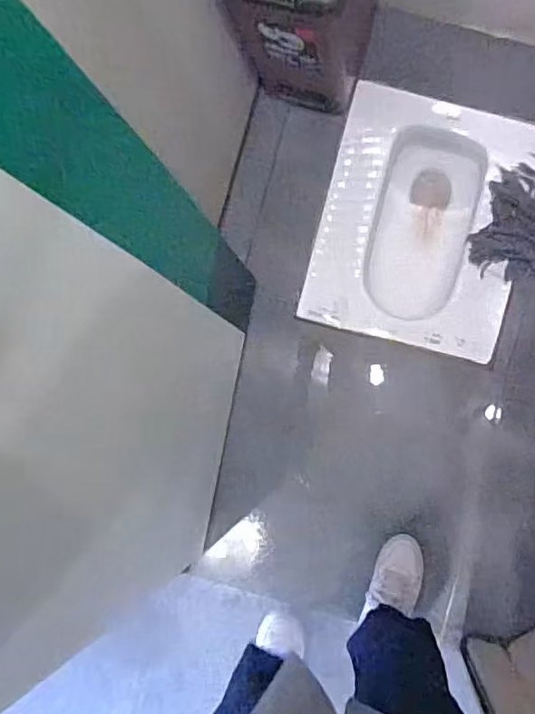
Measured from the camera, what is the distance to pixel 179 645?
1311mm

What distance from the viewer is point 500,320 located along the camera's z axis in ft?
3.67

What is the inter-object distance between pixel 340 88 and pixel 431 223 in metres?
0.32

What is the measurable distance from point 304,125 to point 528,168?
0.46 meters

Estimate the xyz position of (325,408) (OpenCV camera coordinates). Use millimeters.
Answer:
(126, 108, 1207)

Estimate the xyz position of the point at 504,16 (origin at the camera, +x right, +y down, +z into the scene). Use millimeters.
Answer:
(459, -657, 1086)

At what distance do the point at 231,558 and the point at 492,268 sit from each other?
79.2 centimetres

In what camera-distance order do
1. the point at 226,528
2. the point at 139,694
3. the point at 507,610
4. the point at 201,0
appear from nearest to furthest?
the point at 201,0 < the point at 507,610 < the point at 226,528 < the point at 139,694

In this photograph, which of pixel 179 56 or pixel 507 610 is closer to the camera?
pixel 179 56

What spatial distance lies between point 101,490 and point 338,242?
698 millimetres

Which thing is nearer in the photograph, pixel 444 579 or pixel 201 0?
pixel 201 0

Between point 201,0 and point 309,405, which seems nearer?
point 201,0

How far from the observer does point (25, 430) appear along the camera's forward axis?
548 mm

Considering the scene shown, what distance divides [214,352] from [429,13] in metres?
0.80

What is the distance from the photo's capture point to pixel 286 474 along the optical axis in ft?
3.97

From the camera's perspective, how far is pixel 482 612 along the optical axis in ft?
3.48

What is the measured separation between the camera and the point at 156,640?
1334 mm

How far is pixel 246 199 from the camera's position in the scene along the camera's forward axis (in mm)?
1207

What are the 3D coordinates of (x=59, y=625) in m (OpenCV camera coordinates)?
(-0.220, 0.293, 0.679)

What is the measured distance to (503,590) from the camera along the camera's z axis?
1.06 meters

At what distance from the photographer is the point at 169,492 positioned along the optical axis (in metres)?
0.92

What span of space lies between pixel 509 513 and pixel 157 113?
0.95 metres

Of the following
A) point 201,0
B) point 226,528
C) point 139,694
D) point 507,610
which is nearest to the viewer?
point 201,0
